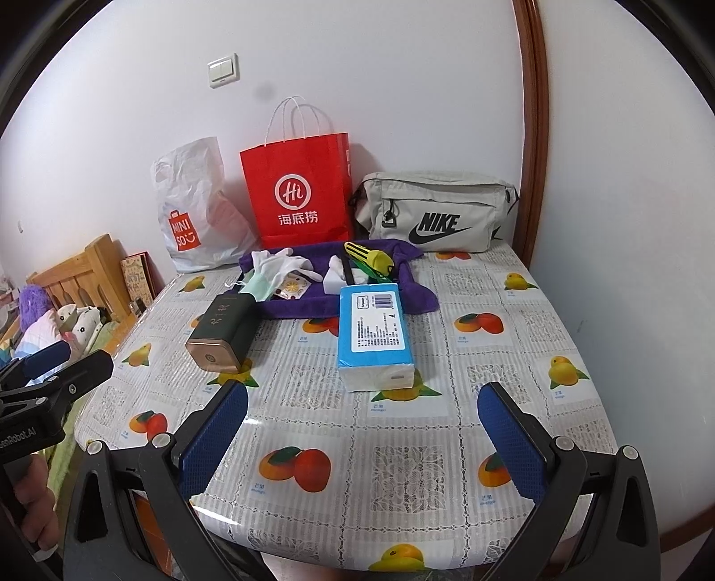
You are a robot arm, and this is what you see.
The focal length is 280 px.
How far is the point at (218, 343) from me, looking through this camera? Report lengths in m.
0.340 m from the camera.
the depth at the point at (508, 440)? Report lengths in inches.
Estimated at 3.1 in.
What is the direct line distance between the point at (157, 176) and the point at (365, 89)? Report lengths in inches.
It's about 21.2 in.
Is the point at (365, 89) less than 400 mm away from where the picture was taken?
nope
